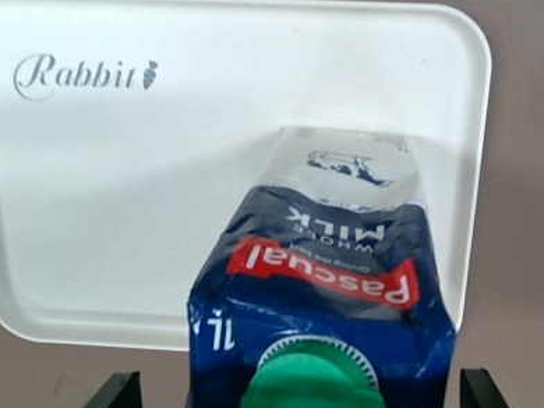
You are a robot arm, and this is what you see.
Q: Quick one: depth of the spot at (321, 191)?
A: 8 in
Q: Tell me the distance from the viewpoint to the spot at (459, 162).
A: 12 in
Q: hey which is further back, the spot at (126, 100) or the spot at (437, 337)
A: the spot at (126, 100)
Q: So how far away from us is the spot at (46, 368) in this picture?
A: 15 in
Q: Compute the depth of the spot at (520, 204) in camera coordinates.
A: 12 in
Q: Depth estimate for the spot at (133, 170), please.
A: 13 in
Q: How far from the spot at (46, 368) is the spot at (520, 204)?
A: 13 in
